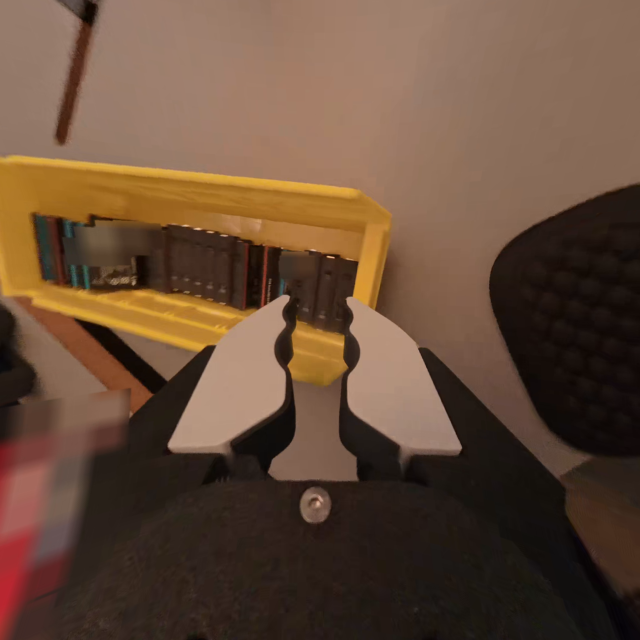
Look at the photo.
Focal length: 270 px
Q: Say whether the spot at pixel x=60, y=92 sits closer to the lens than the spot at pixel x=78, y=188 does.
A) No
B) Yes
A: A) No
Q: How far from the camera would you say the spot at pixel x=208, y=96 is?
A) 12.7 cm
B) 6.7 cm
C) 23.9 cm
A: C) 23.9 cm
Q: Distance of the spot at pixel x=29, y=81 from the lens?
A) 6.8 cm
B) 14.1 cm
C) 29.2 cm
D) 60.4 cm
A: C) 29.2 cm
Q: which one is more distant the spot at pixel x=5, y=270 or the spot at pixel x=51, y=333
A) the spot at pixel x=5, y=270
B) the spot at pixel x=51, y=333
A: B) the spot at pixel x=51, y=333
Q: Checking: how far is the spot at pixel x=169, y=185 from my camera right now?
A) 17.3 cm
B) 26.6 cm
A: A) 17.3 cm
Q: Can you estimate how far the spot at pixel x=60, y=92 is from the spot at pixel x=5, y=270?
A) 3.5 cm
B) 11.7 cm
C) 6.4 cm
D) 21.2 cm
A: D) 21.2 cm
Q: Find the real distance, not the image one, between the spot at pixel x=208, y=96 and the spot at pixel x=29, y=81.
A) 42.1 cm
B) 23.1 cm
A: B) 23.1 cm
